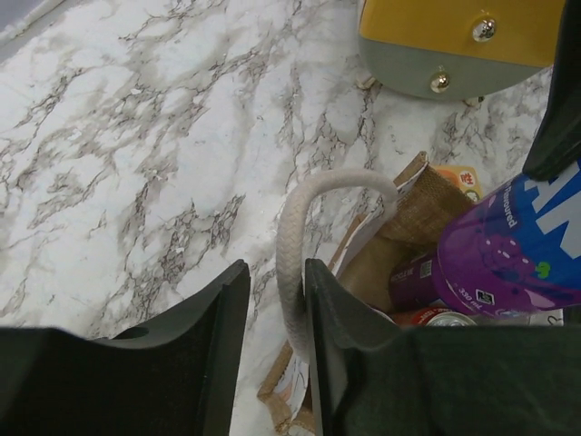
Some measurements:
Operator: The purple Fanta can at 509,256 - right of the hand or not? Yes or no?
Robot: yes
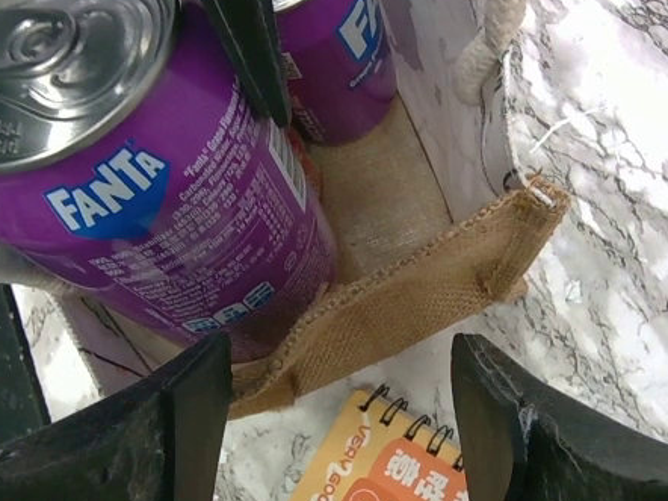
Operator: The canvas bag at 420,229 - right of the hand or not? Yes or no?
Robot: yes
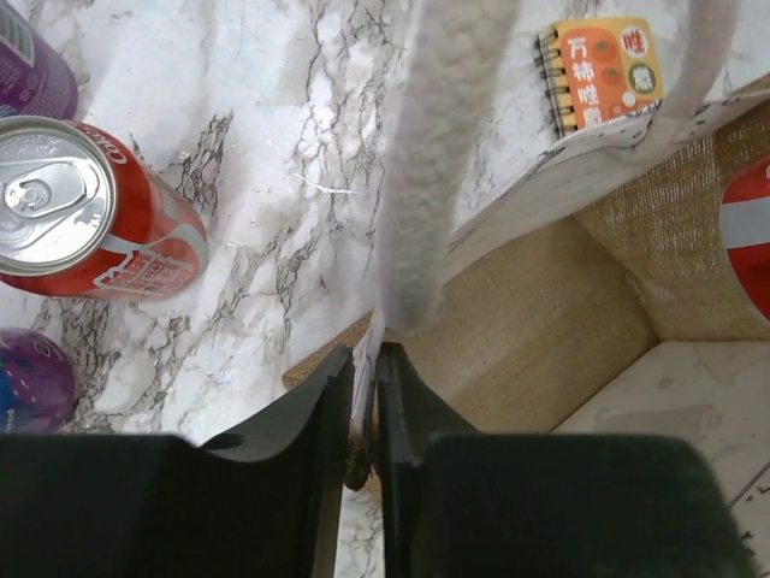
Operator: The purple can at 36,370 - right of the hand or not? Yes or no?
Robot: no
